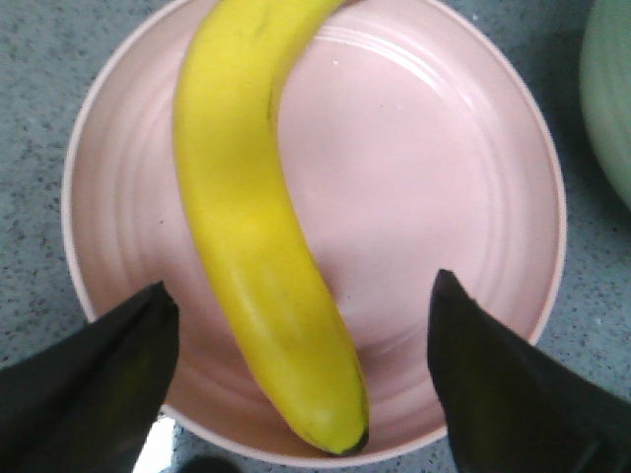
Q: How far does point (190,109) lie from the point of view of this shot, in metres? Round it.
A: 0.17 m
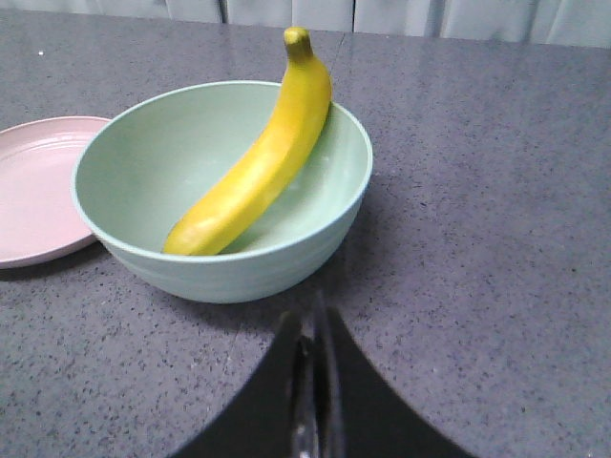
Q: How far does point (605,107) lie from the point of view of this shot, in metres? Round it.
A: 0.53 m
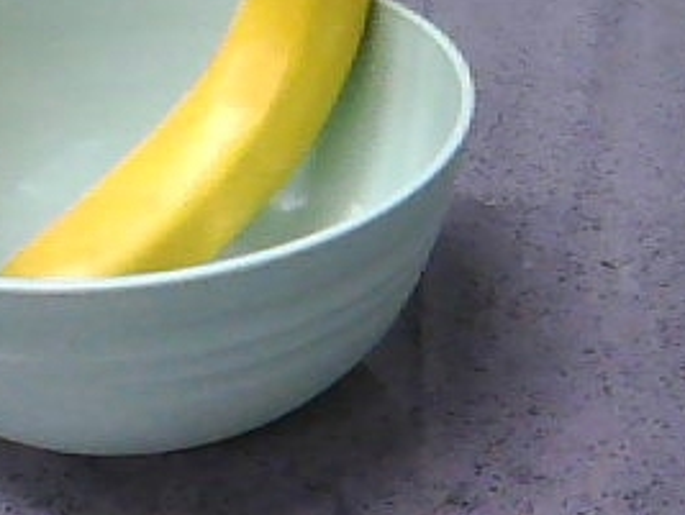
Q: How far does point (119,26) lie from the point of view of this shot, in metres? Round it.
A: 0.44 m
